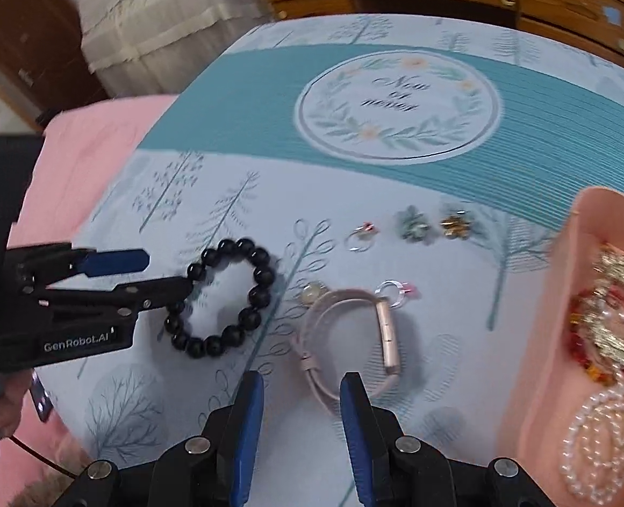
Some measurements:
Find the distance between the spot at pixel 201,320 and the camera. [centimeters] Its depth is about 22.8 centimeters.
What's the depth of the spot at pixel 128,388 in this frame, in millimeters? About 218 millimeters from the camera.
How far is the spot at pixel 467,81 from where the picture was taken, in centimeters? It's 28.1 centimeters away.
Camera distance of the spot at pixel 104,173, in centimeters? 68.7 centimeters or so.
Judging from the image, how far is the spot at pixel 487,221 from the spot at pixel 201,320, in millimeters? Estimated: 214 millimeters.
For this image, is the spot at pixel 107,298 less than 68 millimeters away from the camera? no
